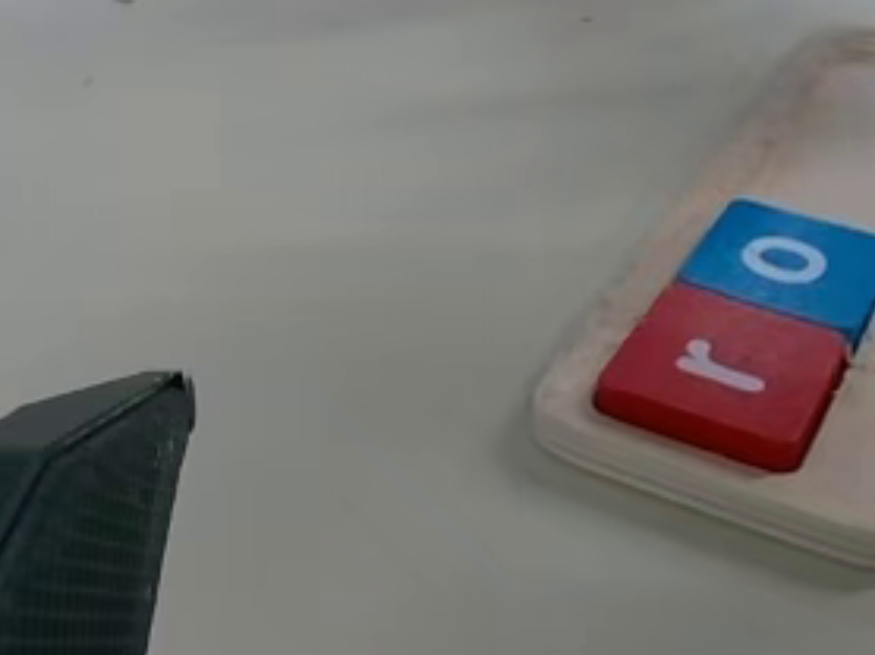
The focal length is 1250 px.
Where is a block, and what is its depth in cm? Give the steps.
Location: (716, 373)
Edges: (624, 342), (824, 409)
Size in the image = sqrt((824 - 624)^2 + (409 - 342)^2) = 211 px
Real size ≈ 3.3 cm
Depth = focal length * real size / size in the image = 1250 * 3.3 / 211 = 19.5 cm
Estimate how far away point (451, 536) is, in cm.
18.5
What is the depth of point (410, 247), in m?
0.245
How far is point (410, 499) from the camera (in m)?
0.191
